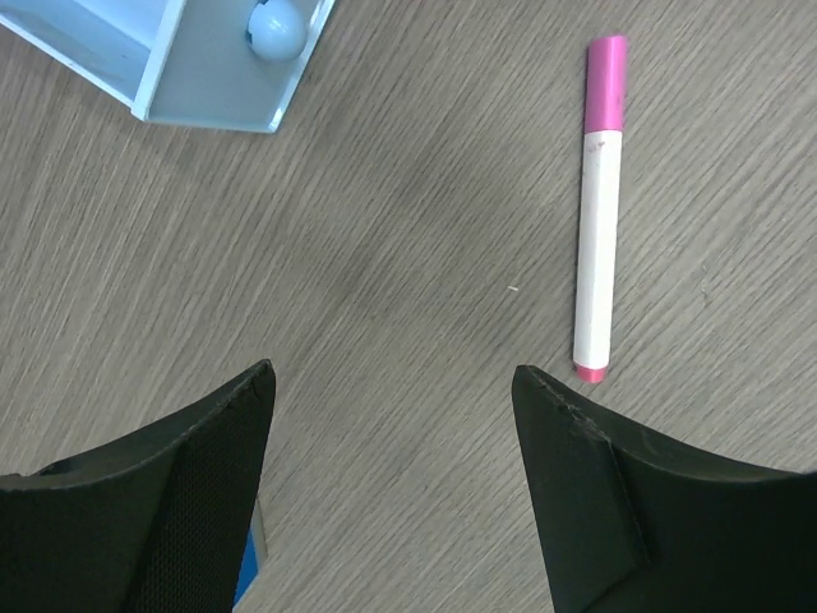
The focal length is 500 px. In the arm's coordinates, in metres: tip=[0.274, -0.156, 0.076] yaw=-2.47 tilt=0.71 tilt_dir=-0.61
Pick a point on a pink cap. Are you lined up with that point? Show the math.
Pink cap: pixel (608, 51)
Spot straight below the gripper: (434, 322)
Gap right in the picture ≈ 0.059 m
Gap up in the picture ≈ 0.099 m
Picture right, in the arm's axes = (cos(yaw), sin(yaw)) = (cos(-2.47), sin(-2.47)) = (-0.783, -0.622)
Picture up, in the arm's axes = (-sin(yaw), cos(yaw)) = (0.622, -0.783)
Move = gap right × picture right + gap up × picture up = 0.059 × (-0.783, -0.622) + 0.099 × (0.622, -0.783) = (0.015, -0.114) m
Target = tip + move = (0.274, -0.156) + (0.015, -0.114) = (0.289, -0.270) m
Length of the move = √(0.015² + (-0.114)²) = 0.115 m
Lined up (within 0.02 m)? 0.115 ≥ 0.02, so no
